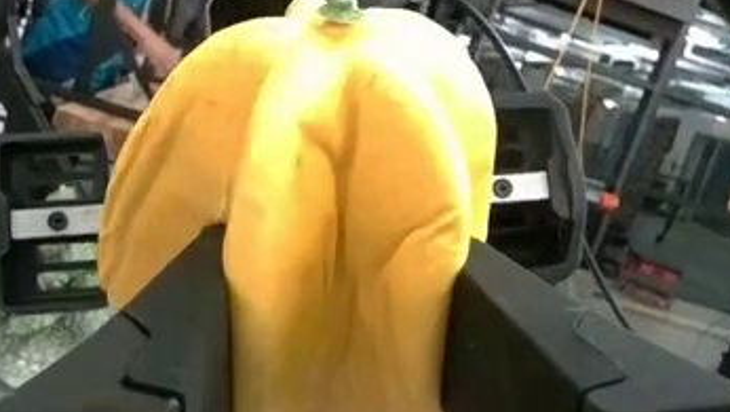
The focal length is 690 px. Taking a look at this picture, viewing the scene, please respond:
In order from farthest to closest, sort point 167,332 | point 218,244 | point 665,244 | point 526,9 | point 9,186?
point 665,244 > point 526,9 > point 9,186 > point 218,244 > point 167,332

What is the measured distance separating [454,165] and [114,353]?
48 millimetres

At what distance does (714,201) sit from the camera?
186.89 inches

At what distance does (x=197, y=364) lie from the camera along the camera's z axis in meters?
0.07

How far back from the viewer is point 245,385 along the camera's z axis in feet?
0.29

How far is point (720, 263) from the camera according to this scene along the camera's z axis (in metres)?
4.81

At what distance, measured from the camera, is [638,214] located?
15.663 ft

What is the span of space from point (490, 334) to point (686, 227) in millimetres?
5141

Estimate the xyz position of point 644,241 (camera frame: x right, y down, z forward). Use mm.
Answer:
(1821, 222, 4818)

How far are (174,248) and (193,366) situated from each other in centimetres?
4.7

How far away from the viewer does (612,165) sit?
15.375 ft

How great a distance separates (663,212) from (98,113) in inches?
160.90

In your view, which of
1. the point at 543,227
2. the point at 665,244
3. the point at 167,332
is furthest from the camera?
the point at 665,244

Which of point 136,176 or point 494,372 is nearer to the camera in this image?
point 494,372

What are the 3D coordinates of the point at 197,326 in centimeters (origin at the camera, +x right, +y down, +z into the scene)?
(-1.8, 1.2, 7.2)

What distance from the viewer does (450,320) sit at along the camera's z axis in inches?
3.67

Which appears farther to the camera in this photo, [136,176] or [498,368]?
[136,176]

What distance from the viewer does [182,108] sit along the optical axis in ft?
0.33

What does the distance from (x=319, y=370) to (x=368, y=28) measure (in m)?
0.05

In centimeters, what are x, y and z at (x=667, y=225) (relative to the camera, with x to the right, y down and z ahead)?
(196.1, 11.0, 479.1)

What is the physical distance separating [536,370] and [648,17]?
4.91 m

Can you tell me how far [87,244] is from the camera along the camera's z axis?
0.690 ft

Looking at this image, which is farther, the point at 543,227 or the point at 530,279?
the point at 543,227
